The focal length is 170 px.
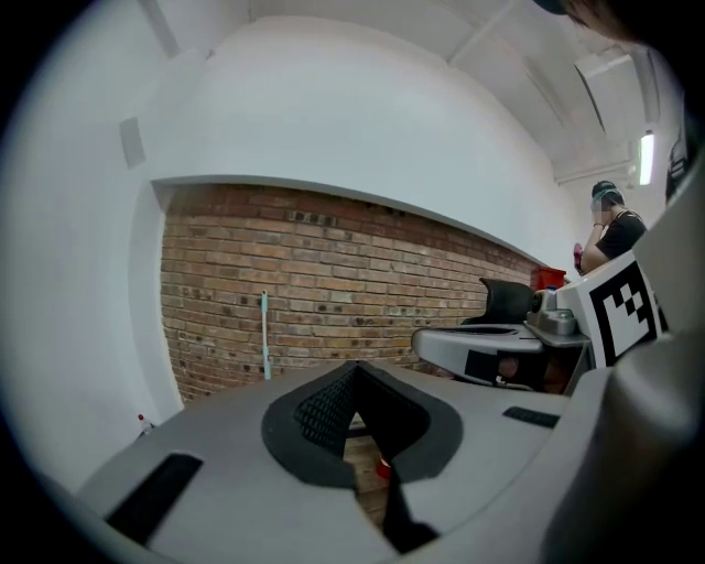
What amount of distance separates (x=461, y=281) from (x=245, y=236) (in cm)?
123.4

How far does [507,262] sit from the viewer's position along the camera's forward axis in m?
1.10

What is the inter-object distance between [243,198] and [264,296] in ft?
1.53

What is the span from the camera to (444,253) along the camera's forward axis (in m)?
0.91

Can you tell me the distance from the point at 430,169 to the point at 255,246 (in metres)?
0.90

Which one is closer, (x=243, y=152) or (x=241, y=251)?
(x=243, y=152)

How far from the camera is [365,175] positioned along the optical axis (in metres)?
0.61

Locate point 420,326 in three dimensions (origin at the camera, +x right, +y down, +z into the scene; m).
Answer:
(0.384, 0.266, 0.905)

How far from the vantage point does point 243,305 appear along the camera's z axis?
0.68 metres

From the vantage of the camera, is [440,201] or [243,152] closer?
[243,152]

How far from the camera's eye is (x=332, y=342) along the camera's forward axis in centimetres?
78.7

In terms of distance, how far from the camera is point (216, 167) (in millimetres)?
469

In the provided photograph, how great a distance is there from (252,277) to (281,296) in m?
0.16

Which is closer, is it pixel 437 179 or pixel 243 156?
pixel 243 156

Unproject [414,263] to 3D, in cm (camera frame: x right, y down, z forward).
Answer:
(33.1, -9.2, 86.8)

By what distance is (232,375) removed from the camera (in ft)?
2.23

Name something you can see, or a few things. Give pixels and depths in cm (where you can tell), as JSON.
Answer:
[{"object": "mop handle", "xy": [264, 336], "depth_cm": 64.8}, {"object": "person", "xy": [613, 229]}]

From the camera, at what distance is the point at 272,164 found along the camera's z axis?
1.724 ft
